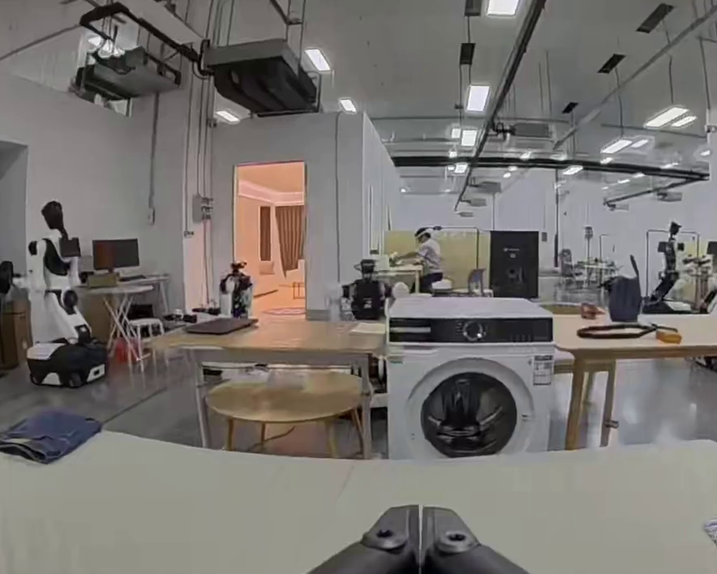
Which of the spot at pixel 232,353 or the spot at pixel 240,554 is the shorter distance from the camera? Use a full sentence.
Looking at the spot at pixel 232,353 and the spot at pixel 240,554, the camera sits closer to the spot at pixel 240,554.

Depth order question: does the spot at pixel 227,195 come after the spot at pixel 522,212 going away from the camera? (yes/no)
no

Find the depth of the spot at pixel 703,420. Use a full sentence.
The distance from the camera to the spot at pixel 703,420 comes out to 2.44 m.

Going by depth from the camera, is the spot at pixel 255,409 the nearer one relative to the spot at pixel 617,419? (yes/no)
yes

